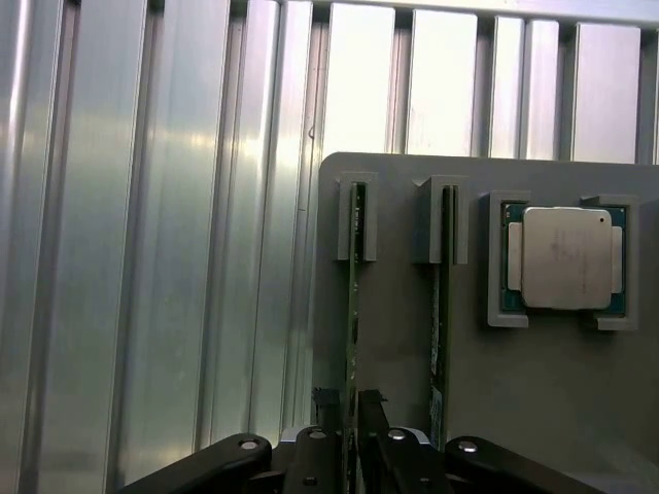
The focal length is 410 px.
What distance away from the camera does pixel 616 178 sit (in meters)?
0.185

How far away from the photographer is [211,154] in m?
0.190

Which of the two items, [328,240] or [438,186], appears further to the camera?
[328,240]

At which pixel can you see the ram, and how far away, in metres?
[355,298], 0.172 metres

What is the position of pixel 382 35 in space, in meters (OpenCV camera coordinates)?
(0.026, -0.104, 0.194)

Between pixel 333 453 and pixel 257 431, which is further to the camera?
pixel 257 431

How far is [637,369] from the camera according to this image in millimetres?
181

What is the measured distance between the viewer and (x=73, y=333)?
0.186m

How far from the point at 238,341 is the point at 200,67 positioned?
0.131m

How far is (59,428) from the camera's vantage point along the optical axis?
7.26 inches

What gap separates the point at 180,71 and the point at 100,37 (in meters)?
0.042

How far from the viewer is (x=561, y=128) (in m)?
0.194

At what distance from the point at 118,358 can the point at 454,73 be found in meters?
0.208

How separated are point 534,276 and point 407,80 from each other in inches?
4.23

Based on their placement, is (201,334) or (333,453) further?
(201,334)

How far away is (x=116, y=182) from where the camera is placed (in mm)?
189

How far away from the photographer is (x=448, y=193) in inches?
6.20

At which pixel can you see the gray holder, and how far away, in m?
[396, 340], 0.180 m

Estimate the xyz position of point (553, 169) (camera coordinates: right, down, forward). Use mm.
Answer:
(103, -38, 185)
